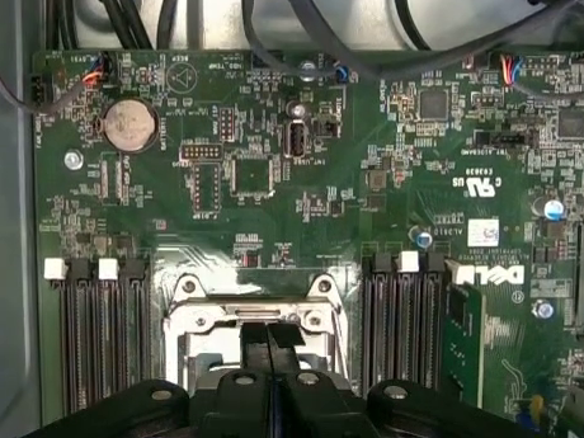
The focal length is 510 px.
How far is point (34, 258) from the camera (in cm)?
20.8
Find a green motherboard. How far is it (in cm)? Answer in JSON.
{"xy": [441, 188], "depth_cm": 21.0}
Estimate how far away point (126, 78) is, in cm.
20.5
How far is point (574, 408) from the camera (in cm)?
18.8
